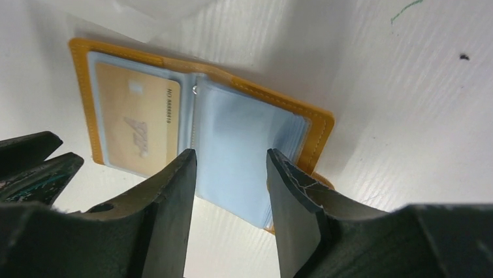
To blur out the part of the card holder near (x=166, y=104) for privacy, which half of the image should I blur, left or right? Left
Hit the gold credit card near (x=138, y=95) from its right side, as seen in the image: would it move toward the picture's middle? No
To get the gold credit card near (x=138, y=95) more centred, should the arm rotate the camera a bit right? No
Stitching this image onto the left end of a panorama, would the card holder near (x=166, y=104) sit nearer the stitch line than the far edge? No
